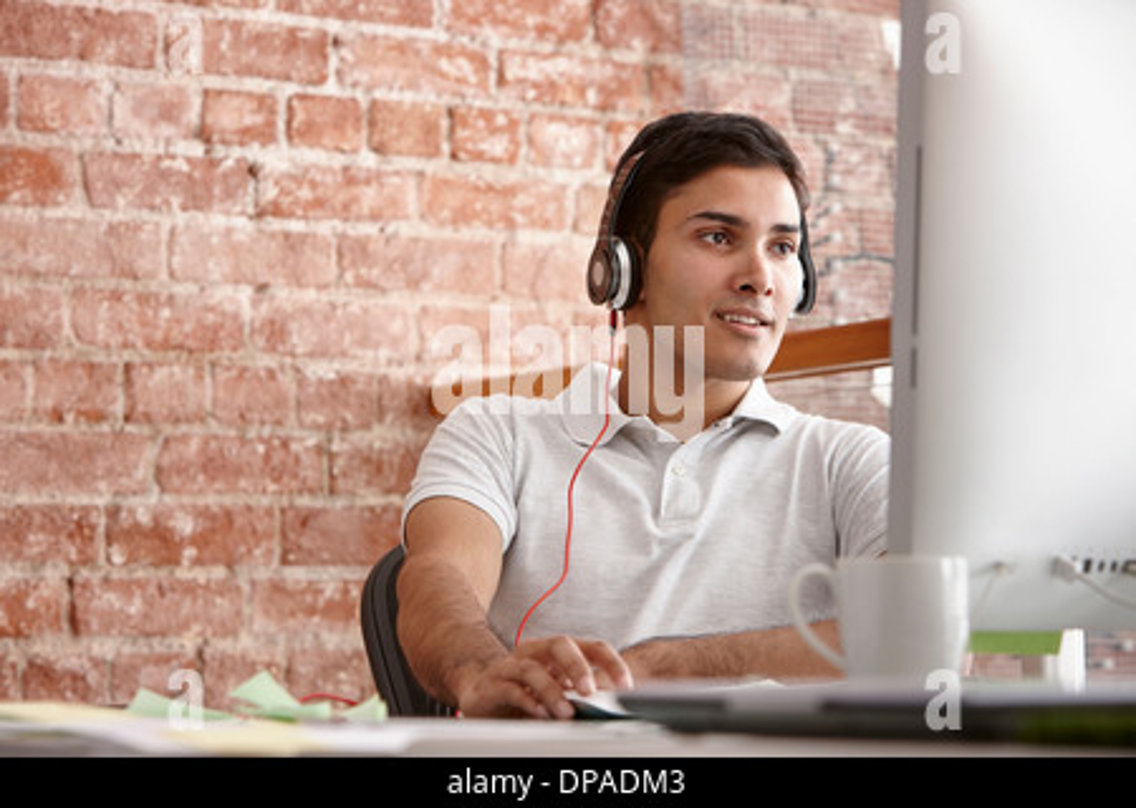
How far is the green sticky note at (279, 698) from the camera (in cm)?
179.6
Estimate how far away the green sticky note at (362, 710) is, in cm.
175.7
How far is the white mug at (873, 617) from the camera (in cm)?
188.4
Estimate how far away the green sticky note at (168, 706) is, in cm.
180.7
